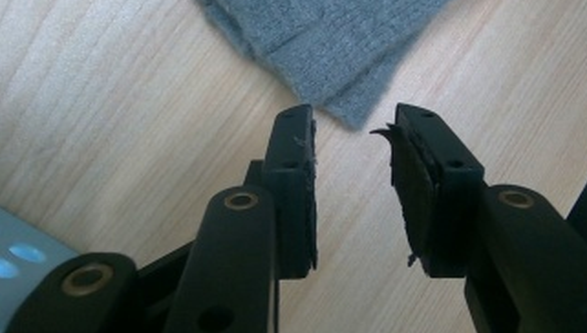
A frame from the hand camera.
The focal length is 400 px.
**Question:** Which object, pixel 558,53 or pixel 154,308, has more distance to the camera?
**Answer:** Pixel 558,53

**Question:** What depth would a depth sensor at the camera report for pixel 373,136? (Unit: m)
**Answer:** 0.16 m

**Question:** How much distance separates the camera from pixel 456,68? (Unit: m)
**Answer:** 0.16 m

